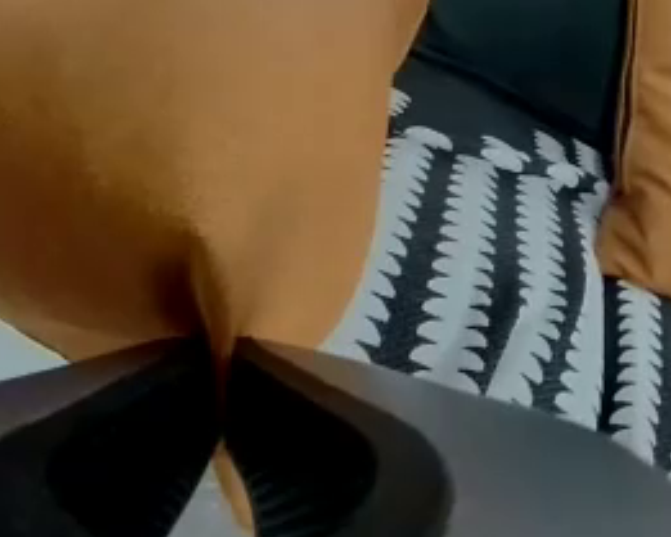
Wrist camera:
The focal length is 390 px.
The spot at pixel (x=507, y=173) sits 14.5 in from the camera.
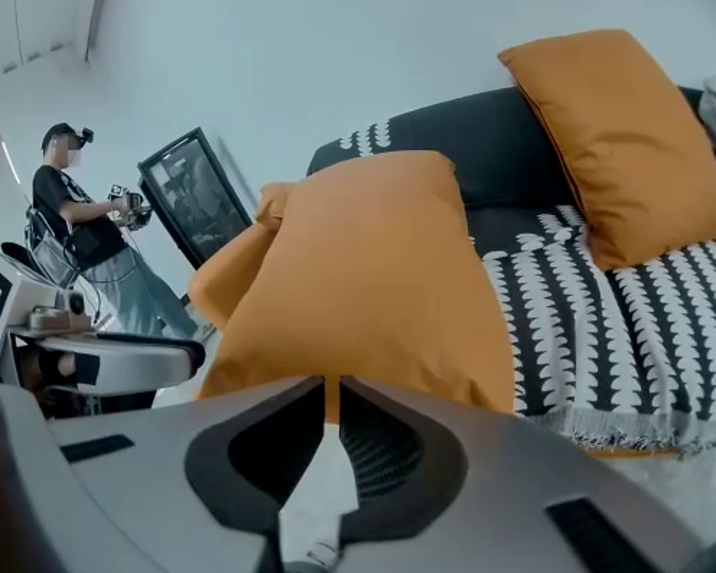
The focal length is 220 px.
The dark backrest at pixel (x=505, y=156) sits 18.2 in from the camera.
